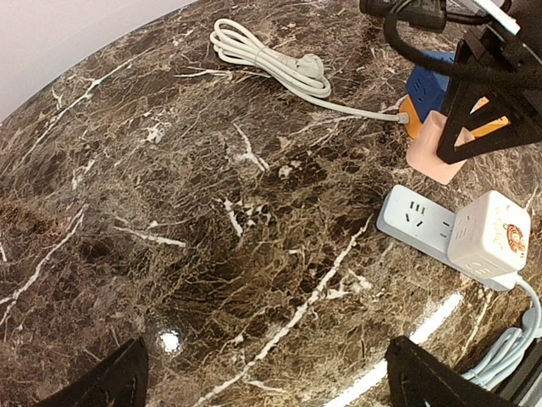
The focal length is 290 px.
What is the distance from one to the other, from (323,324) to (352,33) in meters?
0.402

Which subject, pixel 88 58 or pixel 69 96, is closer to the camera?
pixel 69 96

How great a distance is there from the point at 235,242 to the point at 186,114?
165 millimetres

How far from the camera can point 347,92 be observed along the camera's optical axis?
1.094ft

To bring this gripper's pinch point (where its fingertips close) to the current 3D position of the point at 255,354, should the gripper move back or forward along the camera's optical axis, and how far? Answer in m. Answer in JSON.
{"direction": "forward", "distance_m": 0.142}

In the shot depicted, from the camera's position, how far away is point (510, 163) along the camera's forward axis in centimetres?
29.5

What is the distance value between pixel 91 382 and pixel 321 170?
0.272 m

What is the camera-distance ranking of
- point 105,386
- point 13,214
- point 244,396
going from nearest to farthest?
point 105,386 < point 244,396 < point 13,214

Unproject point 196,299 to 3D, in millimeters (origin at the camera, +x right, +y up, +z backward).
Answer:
(-62, -87, -253)

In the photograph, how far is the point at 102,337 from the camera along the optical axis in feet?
0.787

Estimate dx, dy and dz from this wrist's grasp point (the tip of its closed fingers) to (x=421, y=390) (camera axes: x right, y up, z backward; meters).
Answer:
(0.045, -0.002, 0.026)

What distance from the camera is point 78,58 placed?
40.3 cm

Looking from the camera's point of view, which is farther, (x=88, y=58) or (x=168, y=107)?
(x=88, y=58)

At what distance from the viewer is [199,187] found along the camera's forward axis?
0.293m

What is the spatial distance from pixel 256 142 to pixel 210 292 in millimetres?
163

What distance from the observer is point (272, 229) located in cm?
27.5

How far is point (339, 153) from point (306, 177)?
0.047 meters

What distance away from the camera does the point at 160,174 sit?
300mm

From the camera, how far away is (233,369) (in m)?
0.230

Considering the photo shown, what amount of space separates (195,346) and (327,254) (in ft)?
0.489

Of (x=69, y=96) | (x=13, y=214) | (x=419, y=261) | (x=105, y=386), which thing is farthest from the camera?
(x=69, y=96)

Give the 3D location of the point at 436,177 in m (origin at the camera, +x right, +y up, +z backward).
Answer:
(0.136, 0.021, -0.201)

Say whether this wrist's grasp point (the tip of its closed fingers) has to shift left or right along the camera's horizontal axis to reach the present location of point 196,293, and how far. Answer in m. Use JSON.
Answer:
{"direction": "left", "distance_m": 0.064}

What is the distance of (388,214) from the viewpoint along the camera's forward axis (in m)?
0.248

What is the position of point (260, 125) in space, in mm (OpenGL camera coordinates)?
(-4, 88, -318)

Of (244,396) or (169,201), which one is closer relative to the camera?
(244,396)

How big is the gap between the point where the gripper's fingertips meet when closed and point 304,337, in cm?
16.3
